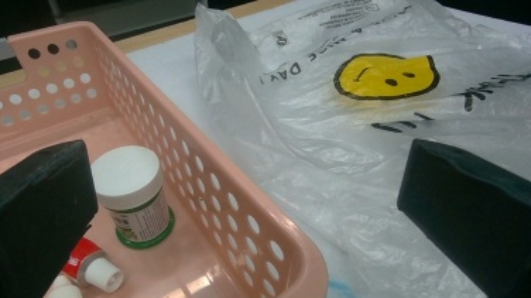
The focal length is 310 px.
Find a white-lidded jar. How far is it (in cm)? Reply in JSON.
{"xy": [126, 168], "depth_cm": 17.3}
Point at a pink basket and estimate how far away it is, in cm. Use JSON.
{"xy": [230, 280], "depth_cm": 18.1}
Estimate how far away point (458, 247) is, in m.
0.067
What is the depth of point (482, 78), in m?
0.328
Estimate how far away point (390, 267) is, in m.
0.186
